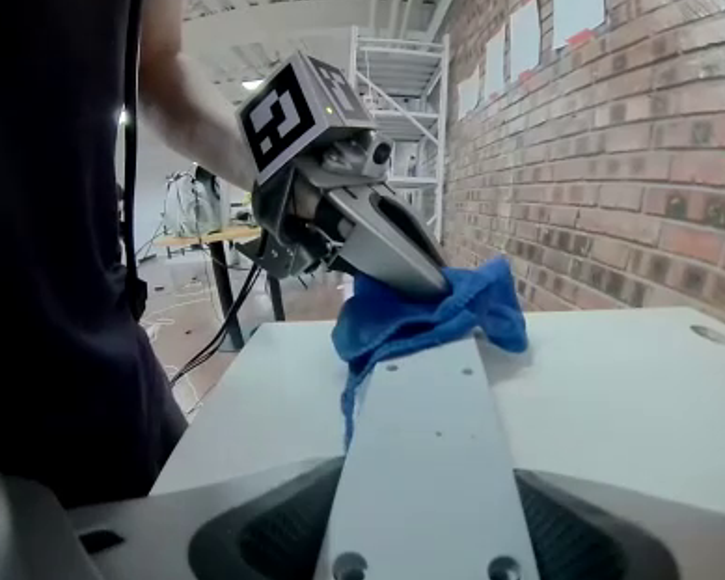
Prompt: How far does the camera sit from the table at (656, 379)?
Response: Its depth is about 5.2 inches.

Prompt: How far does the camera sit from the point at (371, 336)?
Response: Its depth is about 6.7 inches.

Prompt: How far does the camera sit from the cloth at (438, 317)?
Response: Its depth is about 6.7 inches.

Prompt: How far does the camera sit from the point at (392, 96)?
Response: Its depth is about 89.0 inches.

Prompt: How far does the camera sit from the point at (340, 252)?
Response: Its depth is about 7.5 inches.

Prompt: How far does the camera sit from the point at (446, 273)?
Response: Its depth is about 7.6 inches.

